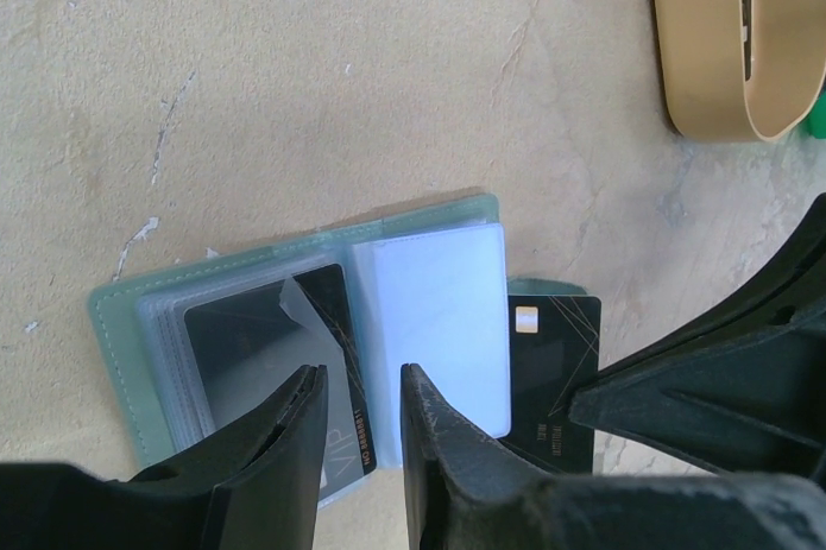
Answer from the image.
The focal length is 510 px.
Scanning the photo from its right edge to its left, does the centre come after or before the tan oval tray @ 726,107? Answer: after
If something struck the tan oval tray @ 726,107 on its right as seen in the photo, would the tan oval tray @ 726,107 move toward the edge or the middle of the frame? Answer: the middle
